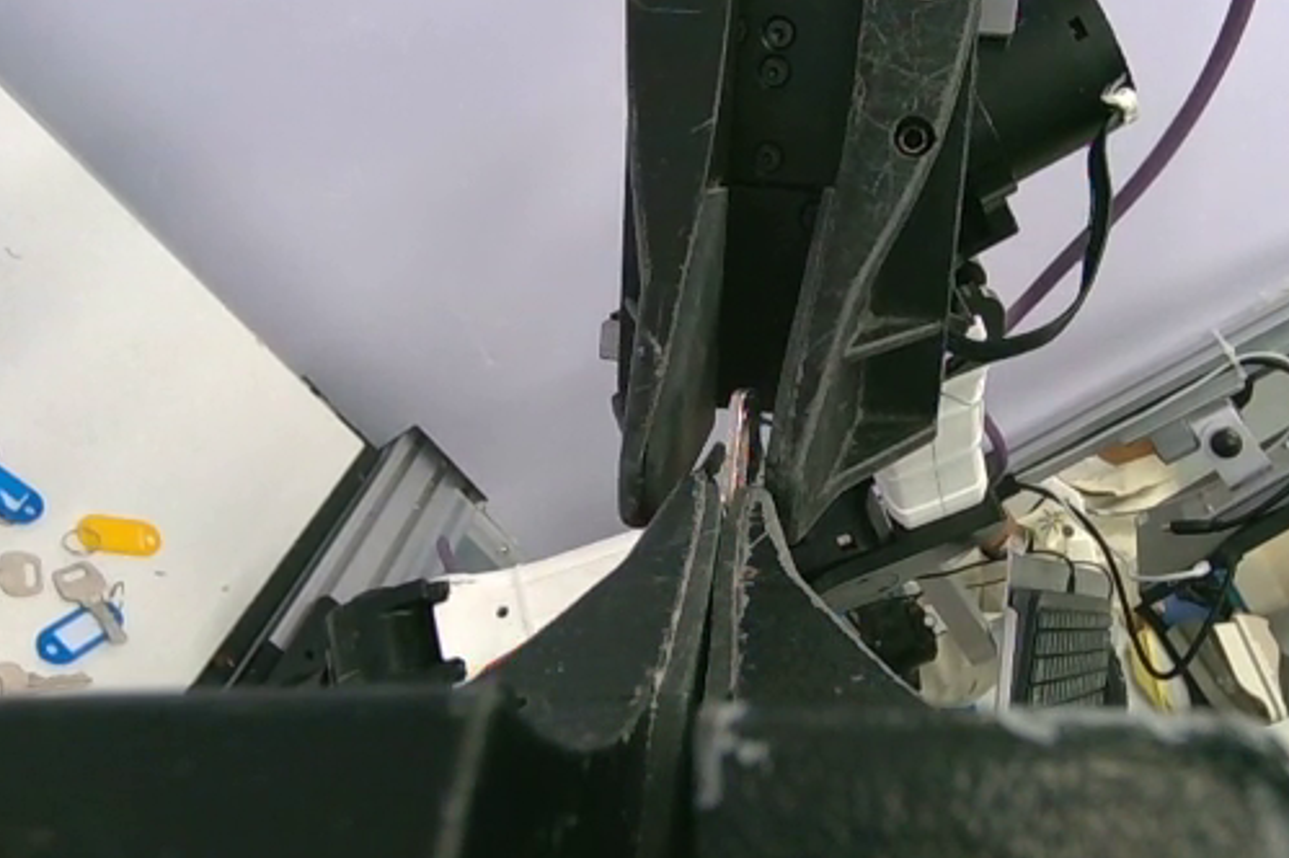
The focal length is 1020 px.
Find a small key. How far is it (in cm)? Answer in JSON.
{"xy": [78, 582], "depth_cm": 55.7}
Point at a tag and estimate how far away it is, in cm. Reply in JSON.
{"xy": [125, 536], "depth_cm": 59.4}
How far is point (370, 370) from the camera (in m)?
0.838
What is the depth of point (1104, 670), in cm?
94.8
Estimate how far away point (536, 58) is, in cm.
71.4
